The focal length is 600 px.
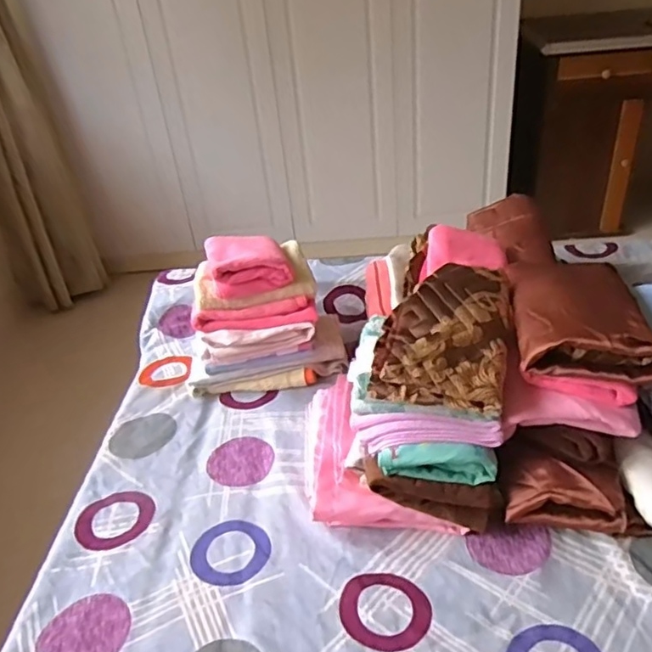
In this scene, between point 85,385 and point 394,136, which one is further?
point 85,385

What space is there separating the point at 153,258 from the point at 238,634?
153.3cm

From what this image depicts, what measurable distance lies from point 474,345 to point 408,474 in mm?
162

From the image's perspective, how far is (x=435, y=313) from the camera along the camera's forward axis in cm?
71.2

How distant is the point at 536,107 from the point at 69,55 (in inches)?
52.37

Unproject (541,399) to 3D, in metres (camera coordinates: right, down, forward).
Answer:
(0.240, 0.082, 0.674)

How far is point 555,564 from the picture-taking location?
661 mm

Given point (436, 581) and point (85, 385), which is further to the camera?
point (85, 385)

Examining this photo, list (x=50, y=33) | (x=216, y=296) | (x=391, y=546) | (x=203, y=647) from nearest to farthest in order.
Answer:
(x=203, y=647) < (x=391, y=546) < (x=216, y=296) < (x=50, y=33)

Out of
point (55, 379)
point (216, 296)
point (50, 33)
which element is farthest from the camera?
point (55, 379)

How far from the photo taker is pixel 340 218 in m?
1.938

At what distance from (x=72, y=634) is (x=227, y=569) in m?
0.174

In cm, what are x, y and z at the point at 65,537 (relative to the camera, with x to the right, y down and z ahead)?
(-32.4, 26.4, 74.9)

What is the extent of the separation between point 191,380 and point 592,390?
22.33 inches

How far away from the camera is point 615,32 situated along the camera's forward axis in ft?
5.551

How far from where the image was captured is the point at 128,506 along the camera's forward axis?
0.788 meters

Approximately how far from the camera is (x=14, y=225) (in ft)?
5.831

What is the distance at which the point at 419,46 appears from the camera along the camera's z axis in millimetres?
1655

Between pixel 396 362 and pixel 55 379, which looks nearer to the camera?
pixel 396 362

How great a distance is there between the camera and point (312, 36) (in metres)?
1.663

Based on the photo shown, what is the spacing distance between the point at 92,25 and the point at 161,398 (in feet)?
4.001

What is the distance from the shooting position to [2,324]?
5.862ft

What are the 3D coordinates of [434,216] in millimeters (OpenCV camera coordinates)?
(342, -344, 1906)
